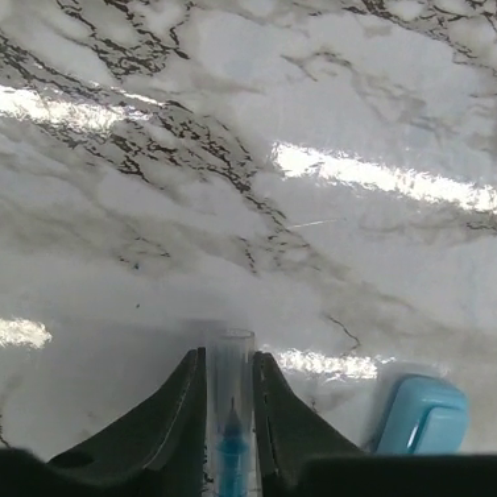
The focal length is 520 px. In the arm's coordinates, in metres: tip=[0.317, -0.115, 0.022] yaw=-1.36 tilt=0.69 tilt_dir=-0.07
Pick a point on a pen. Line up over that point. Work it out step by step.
Pen: pixel (228, 467)
Spot straight below the gripper: (229, 362)
Offset right in the picture ≈ -0.004 m
Offset up in the picture ≈ -0.025 m
Picture right, in the arm's axes = (cos(yaw), sin(yaw)) = (cos(-1.36), sin(-1.36)) = (0.209, -0.978)
Picture up, in the arm's axes = (-sin(yaw), cos(yaw)) = (0.978, 0.209)
Move = offset right × picture right + offset up × picture up = -0.004 × (0.209, -0.978) + (-0.025) × (0.978, 0.209) = (-0.025, -0.001) m
New position = tip + move = (0.317, -0.115) + (-0.025, -0.001) = (0.292, -0.116) m
Length of the move = √((-0.025)² + (-0.001)²) = 0.025 m
Already lined up (within 0.02 m)? 0.025 ≥ 0.02, so no
